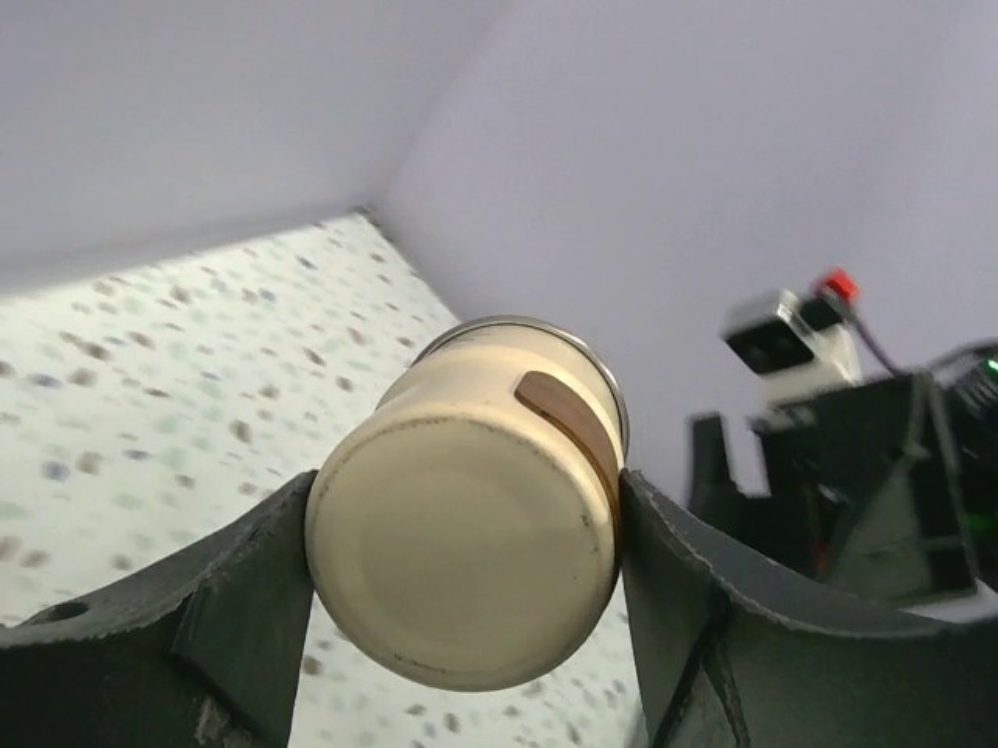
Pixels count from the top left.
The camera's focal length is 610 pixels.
**Does the tan cup at (462,522) stretch wider than 7.8cm? (Y/N)**
N.

**Estimate the actual length of the tan cup at (462,522). Tell me briefly.**
I'd put the tan cup at (462,522) at 9.4cm.

**So how far away from us is the tan cup at (462,522) in this picture? Tell me briefly.**
The depth is 11.6cm.

